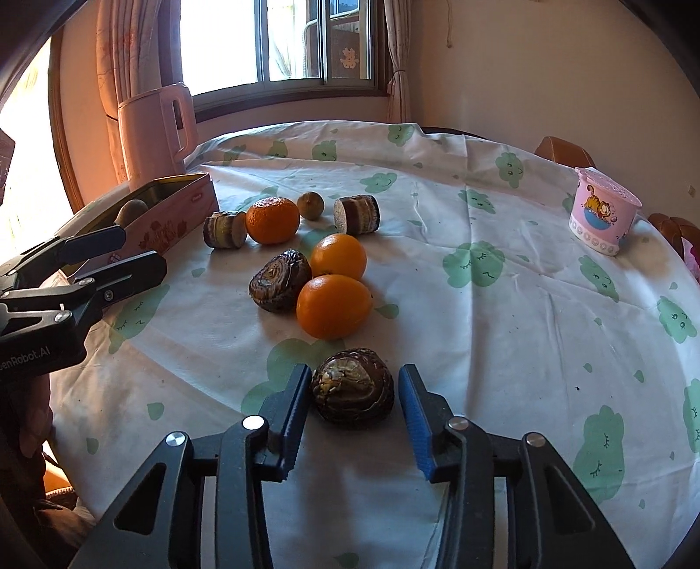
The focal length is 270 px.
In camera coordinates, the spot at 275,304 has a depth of fifteen centimetres.
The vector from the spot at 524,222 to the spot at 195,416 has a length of thirty-five centimetres.
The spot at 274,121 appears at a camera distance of one hundred twenty-three centimetres.
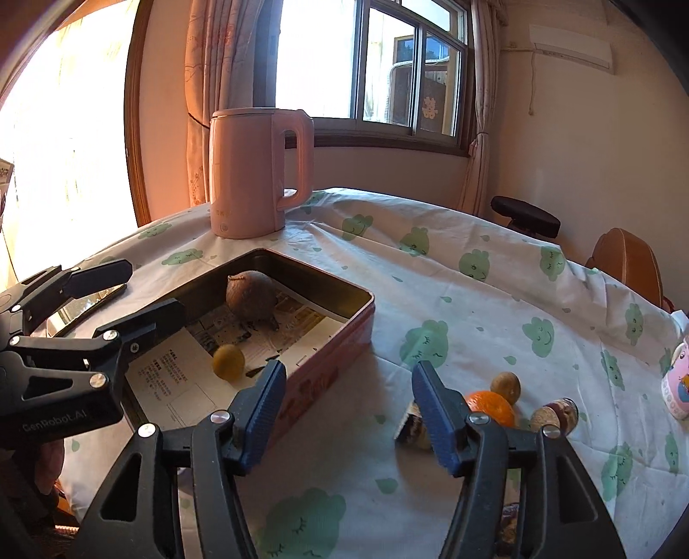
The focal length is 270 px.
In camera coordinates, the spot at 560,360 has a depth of twenty-one centimetres.
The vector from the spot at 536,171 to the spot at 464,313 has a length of two hundred thirty-seven centimetres.
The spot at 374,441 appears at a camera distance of sixteen centimetres.
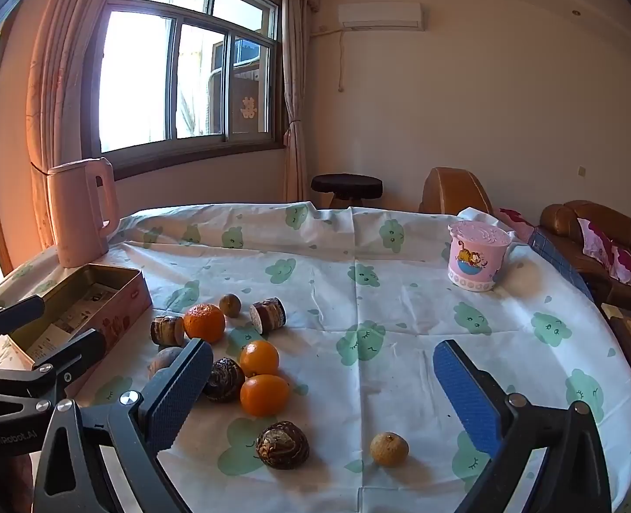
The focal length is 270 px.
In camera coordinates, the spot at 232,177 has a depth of one hundred eighty-five centimetres.
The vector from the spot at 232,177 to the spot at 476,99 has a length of two hundred twenty centimetres.
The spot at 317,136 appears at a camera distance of two hundred fifty-two centimetres.
